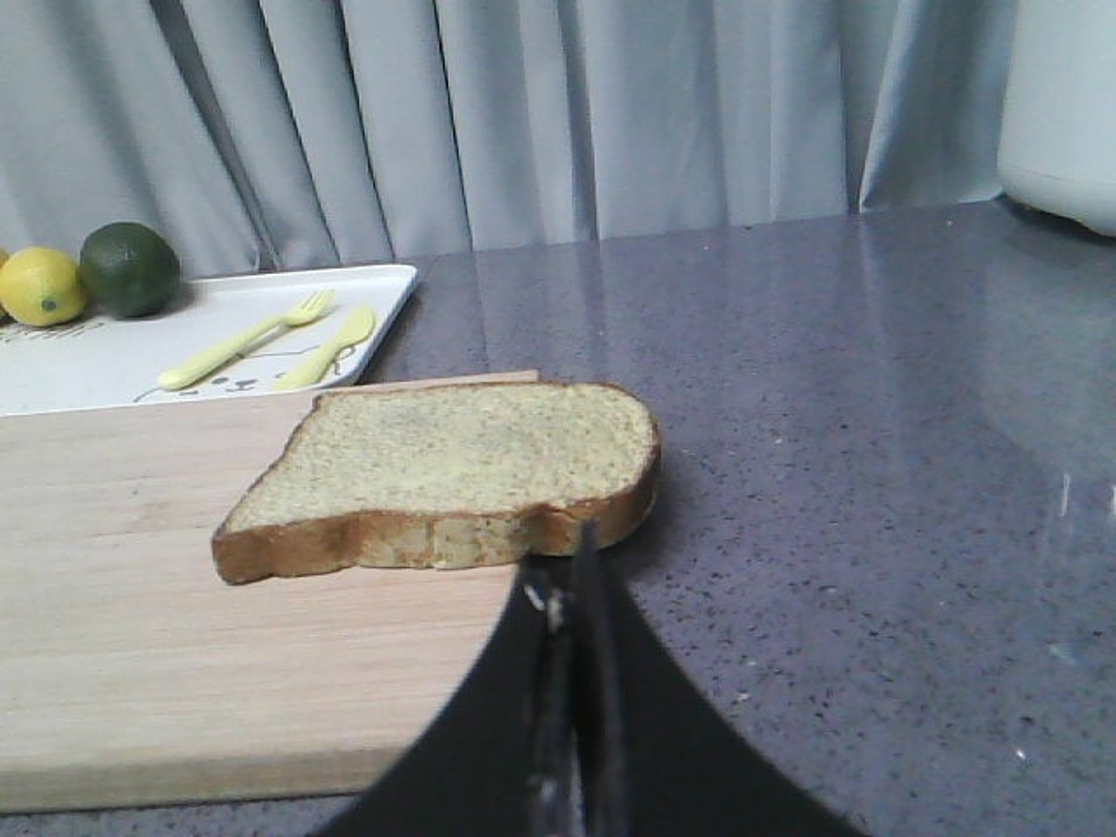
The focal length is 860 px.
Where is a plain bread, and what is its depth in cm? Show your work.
Position in the image: (455, 473)
Edge pixels: (249, 487), (658, 459)
Apparent size = sqrt((658 - 249)^2 + (487 - 459)^2) = 410 px
Physical size ≈ 14.3 cm
Depth = focal length * physical size / apparent size = 860 * 14.3 / 410 = 30.0 cm
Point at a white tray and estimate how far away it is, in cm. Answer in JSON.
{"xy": [103, 349], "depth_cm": 58.3}
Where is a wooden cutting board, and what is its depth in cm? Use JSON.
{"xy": [121, 592], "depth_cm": 28.1}
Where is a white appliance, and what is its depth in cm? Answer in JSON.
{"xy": [1064, 103], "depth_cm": 56.7}
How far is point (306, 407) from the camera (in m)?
0.41
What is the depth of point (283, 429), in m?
0.39
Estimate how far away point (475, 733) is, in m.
0.07
